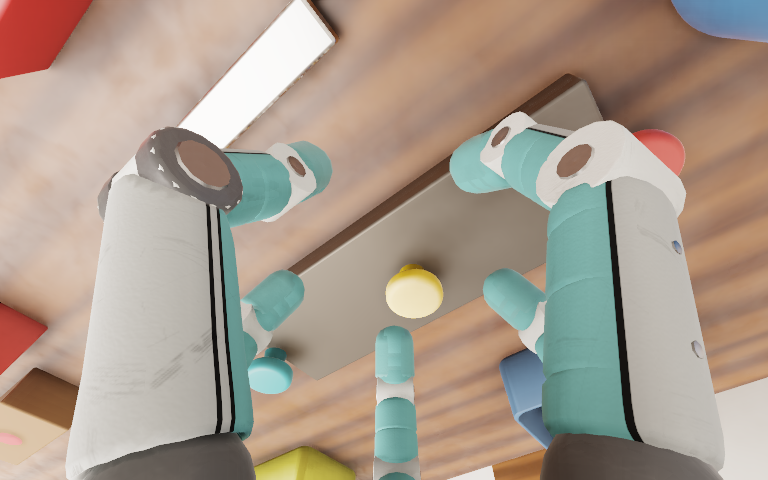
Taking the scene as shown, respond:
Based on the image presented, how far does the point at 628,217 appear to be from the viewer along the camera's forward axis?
5.1cm

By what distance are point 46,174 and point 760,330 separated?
0.520m

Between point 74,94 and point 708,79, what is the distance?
327 mm

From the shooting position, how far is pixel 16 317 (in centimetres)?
27.2

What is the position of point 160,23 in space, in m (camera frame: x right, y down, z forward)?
(-0.106, -0.102, 0.166)

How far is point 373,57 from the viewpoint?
17.4 cm

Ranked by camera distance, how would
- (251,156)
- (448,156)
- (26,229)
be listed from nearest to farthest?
(251,156)
(448,156)
(26,229)

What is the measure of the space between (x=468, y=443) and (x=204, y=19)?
0.432 meters

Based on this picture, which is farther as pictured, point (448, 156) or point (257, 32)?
point (448, 156)

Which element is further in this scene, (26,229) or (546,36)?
(26,229)

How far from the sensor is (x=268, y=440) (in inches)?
15.17

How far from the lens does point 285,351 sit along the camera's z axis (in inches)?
10.61

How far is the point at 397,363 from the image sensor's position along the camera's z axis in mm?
157

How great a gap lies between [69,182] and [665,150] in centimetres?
31.9

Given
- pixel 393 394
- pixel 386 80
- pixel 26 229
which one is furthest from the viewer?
pixel 26 229

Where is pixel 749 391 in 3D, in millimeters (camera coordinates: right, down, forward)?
(1467, 608, 1412)

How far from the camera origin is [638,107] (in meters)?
0.186

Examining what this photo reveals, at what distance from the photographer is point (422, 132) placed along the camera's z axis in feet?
0.638

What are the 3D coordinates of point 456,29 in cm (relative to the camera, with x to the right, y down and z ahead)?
(3.4, -10.0, 16.7)

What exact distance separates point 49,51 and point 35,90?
0.032m

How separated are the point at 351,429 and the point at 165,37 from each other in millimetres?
366

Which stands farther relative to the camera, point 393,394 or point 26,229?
point 26,229

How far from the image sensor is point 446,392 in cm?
33.3
